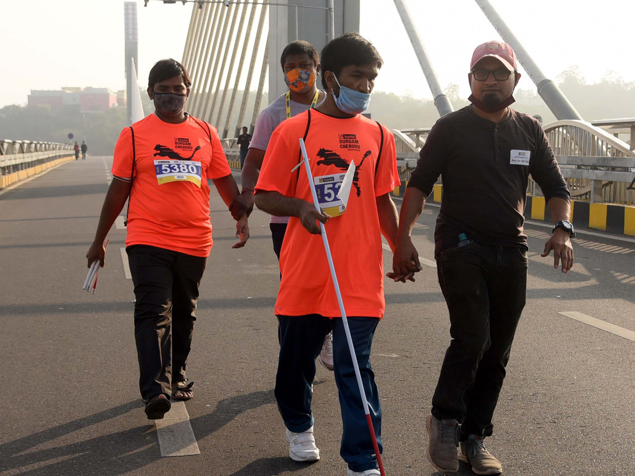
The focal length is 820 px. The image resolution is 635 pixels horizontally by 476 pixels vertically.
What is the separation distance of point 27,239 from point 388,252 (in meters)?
5.63

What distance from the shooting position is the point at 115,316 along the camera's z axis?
6.64 m

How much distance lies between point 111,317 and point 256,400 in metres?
2.60

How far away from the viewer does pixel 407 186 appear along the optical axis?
345cm

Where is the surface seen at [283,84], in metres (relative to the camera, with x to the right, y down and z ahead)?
(-1.18, -5.30, 28.42)

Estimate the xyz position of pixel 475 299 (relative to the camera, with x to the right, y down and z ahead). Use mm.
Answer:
(628, 244, 3254)

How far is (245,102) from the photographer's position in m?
43.0

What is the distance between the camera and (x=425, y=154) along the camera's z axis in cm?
340

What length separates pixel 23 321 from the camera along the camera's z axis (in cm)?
647

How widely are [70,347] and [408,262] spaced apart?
10.4 feet

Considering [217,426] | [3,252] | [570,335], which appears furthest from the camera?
[3,252]

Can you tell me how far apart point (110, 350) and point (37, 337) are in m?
0.77

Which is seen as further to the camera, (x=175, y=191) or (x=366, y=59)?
(x=175, y=191)

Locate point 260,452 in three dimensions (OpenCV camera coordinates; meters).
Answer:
(-0.25, 0.94, 3.58)

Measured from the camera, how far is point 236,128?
4491 centimetres

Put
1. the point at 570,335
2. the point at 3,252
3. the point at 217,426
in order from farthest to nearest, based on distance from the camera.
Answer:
the point at 3,252 > the point at 570,335 > the point at 217,426

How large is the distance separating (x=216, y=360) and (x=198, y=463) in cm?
174

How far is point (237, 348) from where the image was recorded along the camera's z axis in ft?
18.0

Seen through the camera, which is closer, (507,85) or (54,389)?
(507,85)

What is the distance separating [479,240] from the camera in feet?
10.8

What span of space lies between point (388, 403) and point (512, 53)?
191cm

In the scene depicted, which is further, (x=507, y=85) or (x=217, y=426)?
(x=217, y=426)

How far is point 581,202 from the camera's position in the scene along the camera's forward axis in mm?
12633
